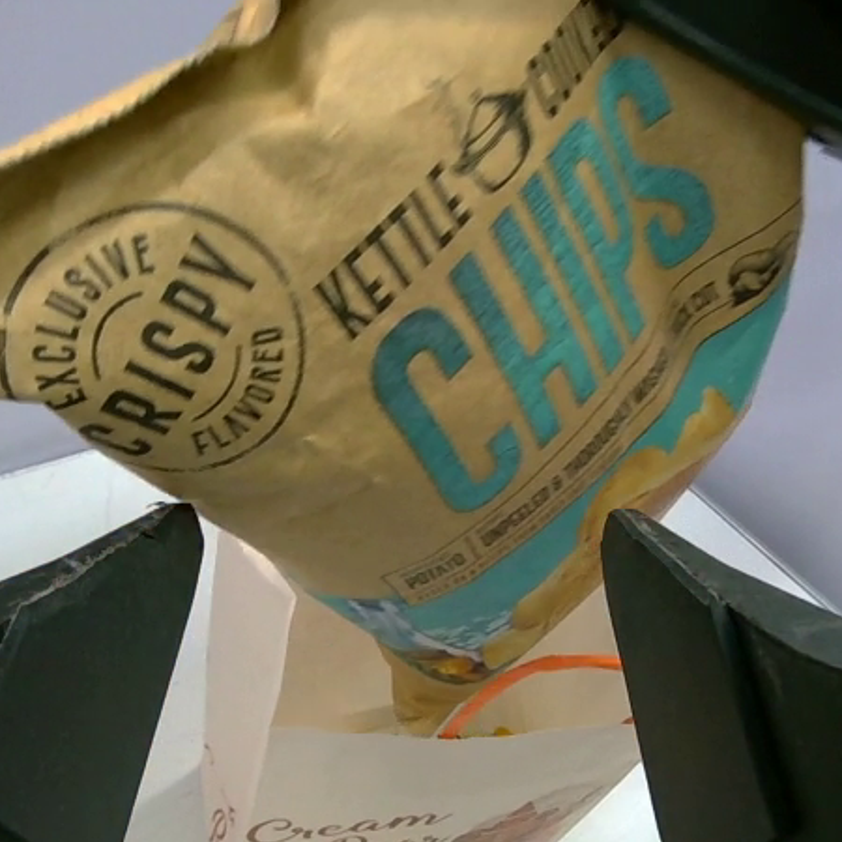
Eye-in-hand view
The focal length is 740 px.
<question>What's the horizontal offset of the beige paper bag seen at column 406, row 275 from the tool tip in this view?</question>
<answer>0.2 centimeters to the right or so.</answer>
<question>How much further along its pointing direction must the tool tip go to reach the level of the beige paper bag seen at column 406, row 275?</question>
<answer>Around 2.9 centimeters to go.</answer>
